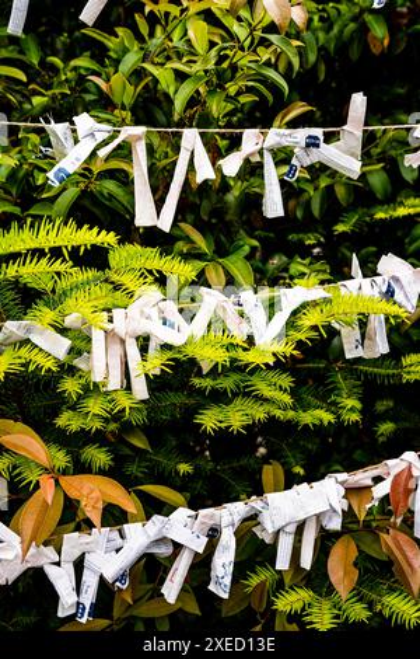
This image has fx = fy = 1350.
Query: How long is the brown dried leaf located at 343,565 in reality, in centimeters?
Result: 6cm
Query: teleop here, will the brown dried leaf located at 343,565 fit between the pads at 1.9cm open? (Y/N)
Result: N
